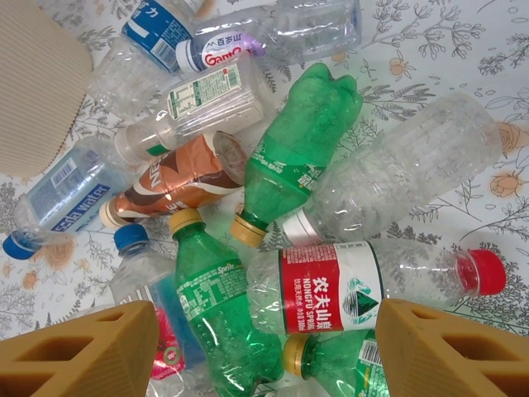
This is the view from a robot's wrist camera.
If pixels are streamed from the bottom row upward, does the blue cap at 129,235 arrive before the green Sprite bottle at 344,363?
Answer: No.
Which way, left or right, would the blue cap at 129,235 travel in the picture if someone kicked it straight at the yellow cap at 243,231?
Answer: Right.
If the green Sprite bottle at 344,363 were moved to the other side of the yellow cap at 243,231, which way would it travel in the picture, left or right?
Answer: Left.
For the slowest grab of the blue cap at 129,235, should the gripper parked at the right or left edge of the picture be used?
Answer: Right.
